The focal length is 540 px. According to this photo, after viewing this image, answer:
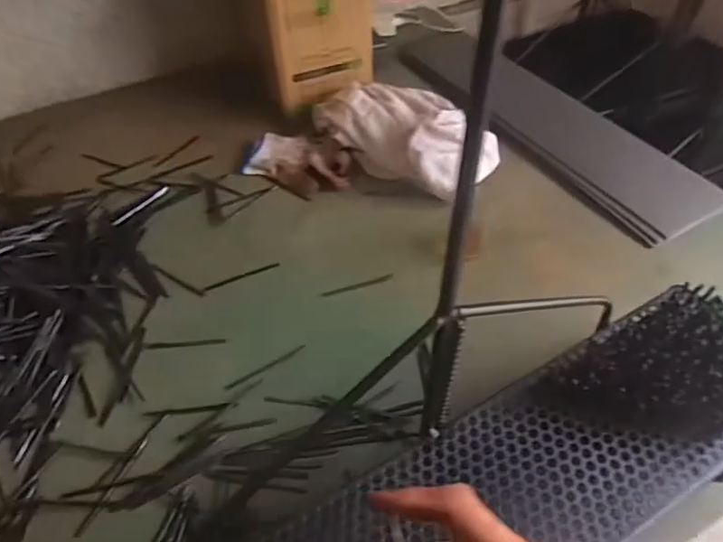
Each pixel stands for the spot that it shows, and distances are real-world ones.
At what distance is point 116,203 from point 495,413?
590 mm

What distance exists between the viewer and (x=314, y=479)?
0.515 m

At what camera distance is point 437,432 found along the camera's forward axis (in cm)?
44.7

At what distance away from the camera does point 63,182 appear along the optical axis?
2.744 feet

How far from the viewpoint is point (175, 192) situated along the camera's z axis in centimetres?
77.7

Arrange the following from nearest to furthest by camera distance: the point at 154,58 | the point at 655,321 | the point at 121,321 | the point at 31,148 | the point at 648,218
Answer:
the point at 655,321, the point at 121,321, the point at 648,218, the point at 31,148, the point at 154,58

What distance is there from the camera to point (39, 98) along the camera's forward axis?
92.8cm

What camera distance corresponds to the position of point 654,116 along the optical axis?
1.227 m

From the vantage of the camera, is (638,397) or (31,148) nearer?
(638,397)

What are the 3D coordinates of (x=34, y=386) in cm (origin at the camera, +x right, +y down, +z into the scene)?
(-34.5, 12.2, 56.8)

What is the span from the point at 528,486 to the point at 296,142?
23.59 inches

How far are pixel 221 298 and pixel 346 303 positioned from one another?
0.513 ft

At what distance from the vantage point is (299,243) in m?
0.741

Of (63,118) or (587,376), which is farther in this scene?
(63,118)

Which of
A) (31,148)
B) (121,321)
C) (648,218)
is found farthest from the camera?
(31,148)

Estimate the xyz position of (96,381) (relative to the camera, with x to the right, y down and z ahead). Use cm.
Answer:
(-28.5, 11.9, 57.8)

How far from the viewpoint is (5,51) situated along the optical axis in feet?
2.820

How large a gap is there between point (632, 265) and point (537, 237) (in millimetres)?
125

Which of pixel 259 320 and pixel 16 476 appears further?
pixel 259 320

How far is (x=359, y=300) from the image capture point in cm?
68.6

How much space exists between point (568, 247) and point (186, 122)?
70.6 centimetres

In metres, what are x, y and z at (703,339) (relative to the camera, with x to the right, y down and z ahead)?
(0.288, 0.058, 0.456)

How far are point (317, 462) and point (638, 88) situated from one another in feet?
3.703
